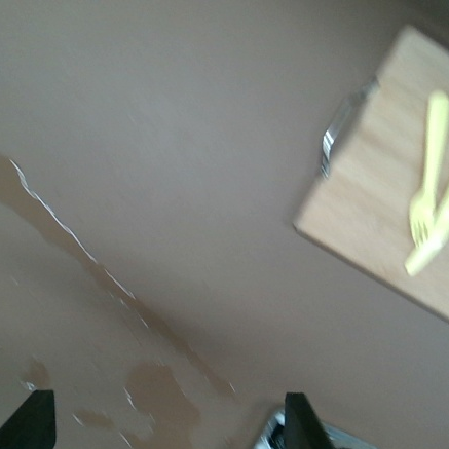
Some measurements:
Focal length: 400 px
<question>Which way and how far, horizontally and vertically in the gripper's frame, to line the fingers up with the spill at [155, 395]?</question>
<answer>36 mm to the left and 123 mm down</answer>
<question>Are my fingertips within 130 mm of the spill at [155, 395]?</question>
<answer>no</answer>
